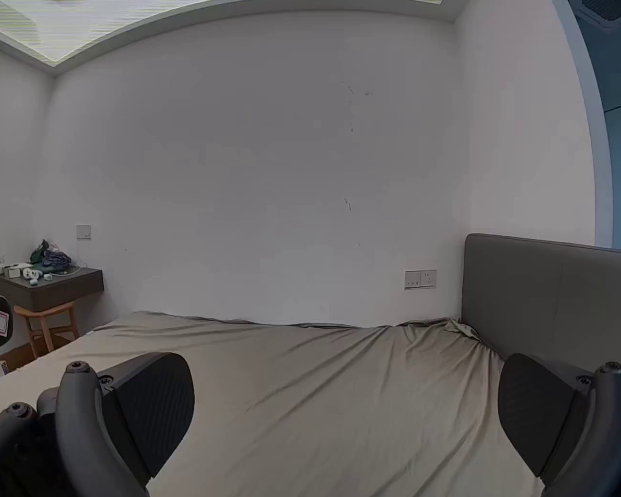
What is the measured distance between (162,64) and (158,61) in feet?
0.197

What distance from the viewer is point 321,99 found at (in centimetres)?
131.0

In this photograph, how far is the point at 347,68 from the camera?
1.276 m

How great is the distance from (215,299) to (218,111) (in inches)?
41.26

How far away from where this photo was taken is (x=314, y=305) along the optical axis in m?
1.437

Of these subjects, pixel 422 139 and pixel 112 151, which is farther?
pixel 112 151

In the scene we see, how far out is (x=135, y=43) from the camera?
1.345 meters

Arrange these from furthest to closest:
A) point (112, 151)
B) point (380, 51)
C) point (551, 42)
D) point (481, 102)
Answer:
1. point (112, 151)
2. point (380, 51)
3. point (481, 102)
4. point (551, 42)

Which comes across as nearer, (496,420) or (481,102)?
(496,420)

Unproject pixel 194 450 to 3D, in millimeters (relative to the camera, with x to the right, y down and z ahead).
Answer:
(-316, 522, 552)

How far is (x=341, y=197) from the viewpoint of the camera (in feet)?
4.468

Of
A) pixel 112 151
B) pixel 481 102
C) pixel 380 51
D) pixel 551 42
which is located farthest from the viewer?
pixel 112 151

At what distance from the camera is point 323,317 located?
144.1 centimetres

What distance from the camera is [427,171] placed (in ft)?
4.290

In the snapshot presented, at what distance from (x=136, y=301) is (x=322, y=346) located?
4.011 feet

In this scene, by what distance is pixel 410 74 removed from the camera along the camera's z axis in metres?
1.249

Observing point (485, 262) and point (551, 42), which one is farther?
point (485, 262)

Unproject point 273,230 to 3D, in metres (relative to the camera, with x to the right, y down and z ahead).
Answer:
(-0.193, -0.093, 1.409)

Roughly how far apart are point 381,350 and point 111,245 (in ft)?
5.630

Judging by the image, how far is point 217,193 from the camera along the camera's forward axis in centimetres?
141.3

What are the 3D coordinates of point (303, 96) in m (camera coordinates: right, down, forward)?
(-0.053, -0.805, 1.316)

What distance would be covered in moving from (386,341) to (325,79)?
1392mm

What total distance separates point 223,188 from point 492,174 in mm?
1371
